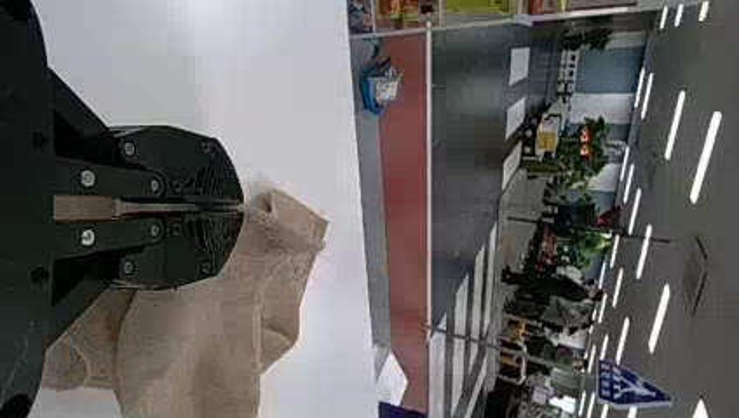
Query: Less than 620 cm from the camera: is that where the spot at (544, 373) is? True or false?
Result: false
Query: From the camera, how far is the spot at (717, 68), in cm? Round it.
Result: Depth: 536 cm.
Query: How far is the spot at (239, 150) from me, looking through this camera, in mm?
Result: Approximately 454 mm.
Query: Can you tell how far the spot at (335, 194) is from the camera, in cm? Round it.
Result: I'd estimate 64 cm.
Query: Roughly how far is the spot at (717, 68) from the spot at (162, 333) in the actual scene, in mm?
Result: roughly 7492 mm
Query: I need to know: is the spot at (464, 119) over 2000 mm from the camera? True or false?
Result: true
